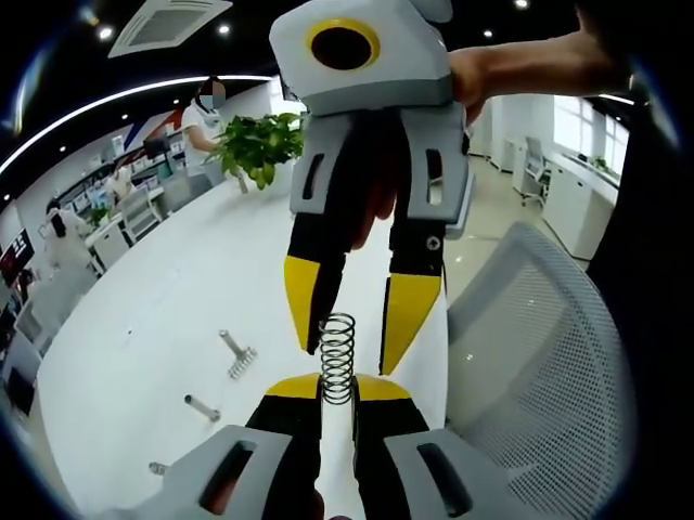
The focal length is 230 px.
<question>How far does the spot at [235, 208] lie from the point of view of this shot? Use cm. Return JSON.</question>
<answer>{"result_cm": 76.4}</answer>
<question>What's the camera's distance to the spot at [468, 392]? Use cm. Return JSON.</question>
<answer>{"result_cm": 22.0}</answer>
<question>Please compare the spot at [248, 111] and the spot at [491, 269] and say which is nearer to the camera. Return JSON.</question>
<answer>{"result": "spot at [491, 269]"}</answer>
